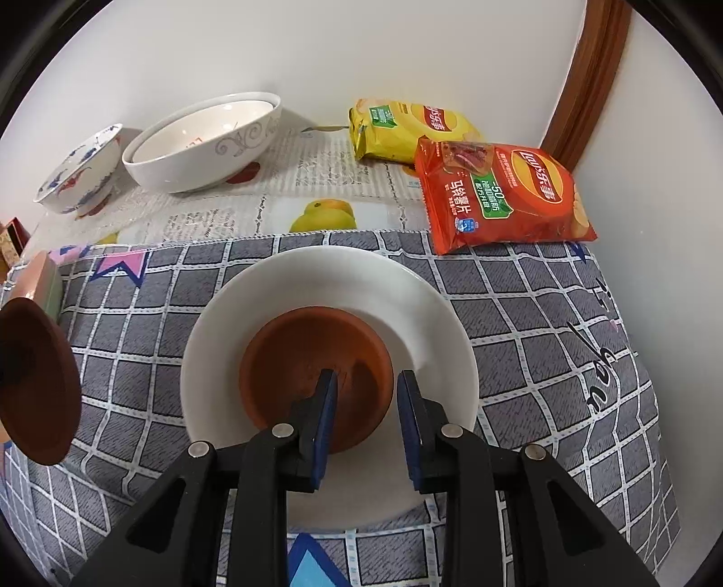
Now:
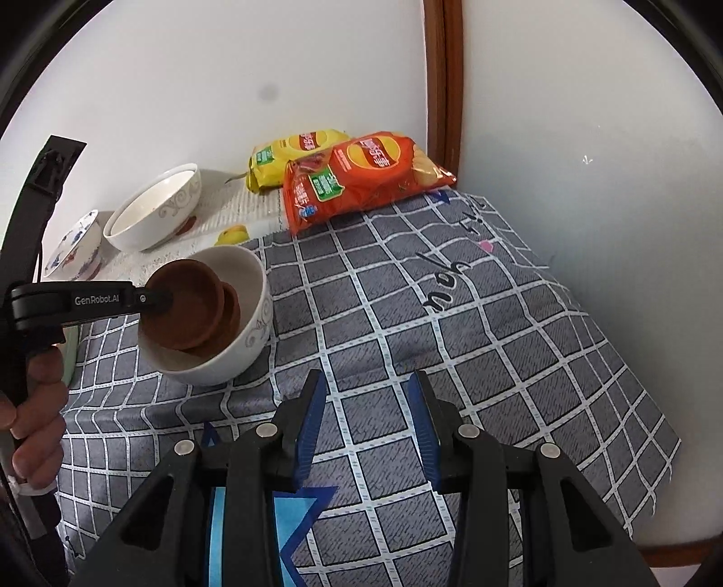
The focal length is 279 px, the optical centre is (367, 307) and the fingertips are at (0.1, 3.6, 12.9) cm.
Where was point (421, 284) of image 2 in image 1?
[584, 374]
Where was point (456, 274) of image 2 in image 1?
[607, 366]
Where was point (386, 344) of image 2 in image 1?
[557, 449]
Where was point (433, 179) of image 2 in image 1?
[583, 231]
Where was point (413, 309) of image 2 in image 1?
[581, 407]
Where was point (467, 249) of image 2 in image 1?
[611, 334]
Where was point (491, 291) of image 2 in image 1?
[626, 391]
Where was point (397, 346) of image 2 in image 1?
[563, 450]
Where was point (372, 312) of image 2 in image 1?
[545, 405]
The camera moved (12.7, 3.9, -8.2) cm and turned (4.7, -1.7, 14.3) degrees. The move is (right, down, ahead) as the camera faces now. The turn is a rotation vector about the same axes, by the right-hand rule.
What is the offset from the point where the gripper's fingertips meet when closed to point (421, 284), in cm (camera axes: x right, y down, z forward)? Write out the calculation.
In image 1: (584, 374)
Lens distortion: too large to triangulate
Depth by eye ≈ 22.8 cm
Right of the camera = (x - centre x) × depth / focal length = (421 - 367) × 22.8 / 279 = 4.4 cm
Down from the camera = (y - centre y) × depth / focal length = (284 - 307) × 22.8 / 279 = -1.9 cm
From the fingertips = (right, down, depth) - fingertips = (4.4, -1.9, 22.8) - (0.1, 3.6, 12.9) = (4.3, -5.5, 9.9) cm
Would closing now pinch that exact spot? no
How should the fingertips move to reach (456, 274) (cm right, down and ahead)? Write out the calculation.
In image 1: (607, 366)
Lens distortion: too large to triangulate
Depth by eye ≈ 23.3 cm
Right of the camera ≈ 7.7 cm
Down from the camera ≈ -2.9 cm
From the fingertips = (right, down, depth) - fingertips = (7.7, -2.9, 23.3) - (0.1, 3.6, 12.9) = (7.6, -6.5, 10.4) cm
Would closing now pinch that exact spot? no
